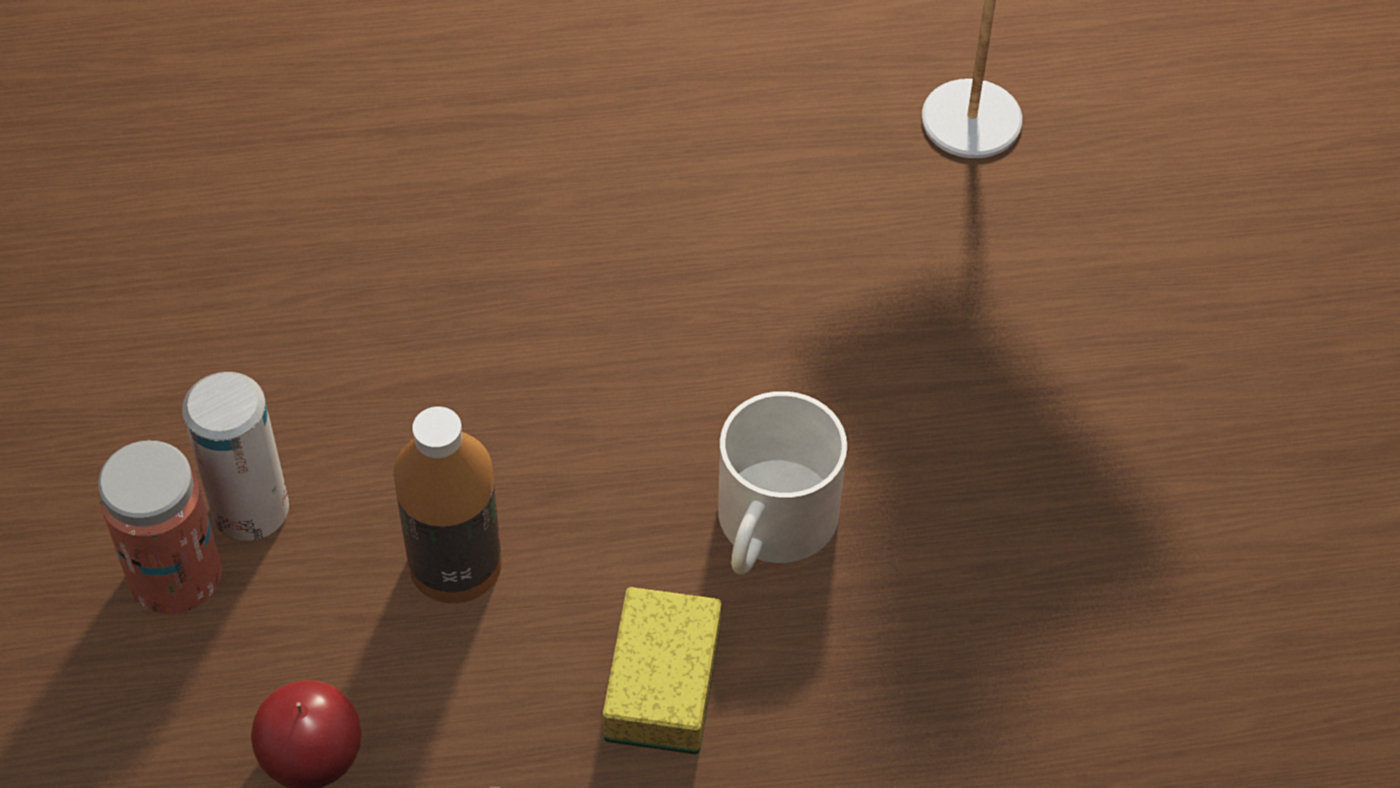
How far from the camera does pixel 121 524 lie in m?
1.580

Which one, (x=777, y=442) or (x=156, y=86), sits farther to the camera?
(x=156, y=86)

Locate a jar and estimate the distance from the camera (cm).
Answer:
[159,527], 157.9 cm

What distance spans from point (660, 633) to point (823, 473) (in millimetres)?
183

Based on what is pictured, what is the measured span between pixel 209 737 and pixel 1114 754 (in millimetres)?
589

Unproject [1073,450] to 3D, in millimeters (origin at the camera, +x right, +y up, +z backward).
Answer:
(263, -40, -1751)

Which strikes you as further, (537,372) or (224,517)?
(537,372)

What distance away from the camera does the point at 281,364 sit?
1.785m

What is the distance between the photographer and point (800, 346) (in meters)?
1.800

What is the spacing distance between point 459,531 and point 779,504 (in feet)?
0.691

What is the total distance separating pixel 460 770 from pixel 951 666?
0.332m

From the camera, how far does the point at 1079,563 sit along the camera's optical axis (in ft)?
5.574

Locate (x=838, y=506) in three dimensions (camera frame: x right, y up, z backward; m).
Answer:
(0.094, -0.076, -1.688)

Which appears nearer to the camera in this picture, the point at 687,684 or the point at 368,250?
the point at 687,684

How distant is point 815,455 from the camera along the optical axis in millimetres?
1717

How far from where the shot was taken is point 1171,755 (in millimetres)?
1617

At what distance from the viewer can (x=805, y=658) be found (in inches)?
65.14

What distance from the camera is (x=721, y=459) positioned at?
165.2cm

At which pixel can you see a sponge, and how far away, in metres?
(662, 671), 1.605 metres
